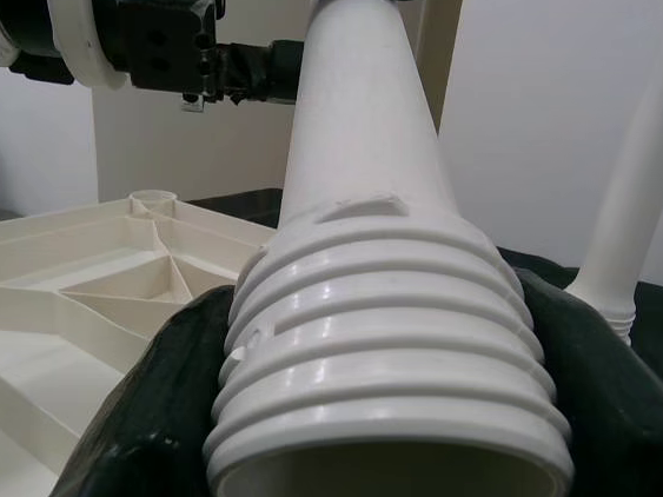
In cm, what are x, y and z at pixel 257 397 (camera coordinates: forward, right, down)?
(5.5, -0.9, 1.7)

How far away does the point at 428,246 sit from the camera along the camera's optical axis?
6.2cm

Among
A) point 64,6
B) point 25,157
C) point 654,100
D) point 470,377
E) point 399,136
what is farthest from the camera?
point 25,157

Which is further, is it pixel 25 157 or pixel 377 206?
pixel 25 157

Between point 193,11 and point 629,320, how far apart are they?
308mm

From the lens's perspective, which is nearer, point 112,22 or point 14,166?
point 112,22

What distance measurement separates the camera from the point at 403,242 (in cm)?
6.2

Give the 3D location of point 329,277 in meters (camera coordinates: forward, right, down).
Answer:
(0.059, 0.000, 0.004)

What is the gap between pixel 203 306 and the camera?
0.076 m

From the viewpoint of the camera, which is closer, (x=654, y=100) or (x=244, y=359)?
(x=244, y=359)

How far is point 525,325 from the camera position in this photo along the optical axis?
6.7 centimetres

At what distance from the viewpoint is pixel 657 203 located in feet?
0.934

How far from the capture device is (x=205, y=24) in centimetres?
13.8

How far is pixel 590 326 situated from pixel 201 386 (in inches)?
2.12

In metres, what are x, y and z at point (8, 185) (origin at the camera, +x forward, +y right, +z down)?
(0.898, -0.617, -0.120)

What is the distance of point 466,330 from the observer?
5.6cm

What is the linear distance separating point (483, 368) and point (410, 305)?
11 millimetres

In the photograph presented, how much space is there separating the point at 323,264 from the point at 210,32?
11.0cm

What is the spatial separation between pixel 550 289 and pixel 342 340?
1.65 inches

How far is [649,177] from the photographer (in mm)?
284

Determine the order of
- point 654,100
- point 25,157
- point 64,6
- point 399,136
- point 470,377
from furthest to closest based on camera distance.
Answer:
point 25,157 > point 654,100 > point 64,6 > point 399,136 > point 470,377

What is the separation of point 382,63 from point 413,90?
1.0 centimetres

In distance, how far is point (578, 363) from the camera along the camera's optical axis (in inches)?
2.49
